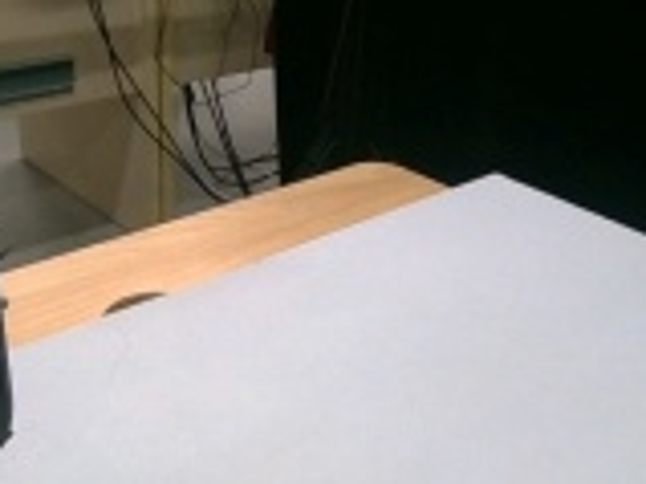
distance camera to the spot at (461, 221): 20 in.
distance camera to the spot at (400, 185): 24 in.
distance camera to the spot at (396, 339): 16 in.
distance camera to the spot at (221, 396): 14 in.
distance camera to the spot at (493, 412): 14 in.
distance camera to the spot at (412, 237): 19 in.
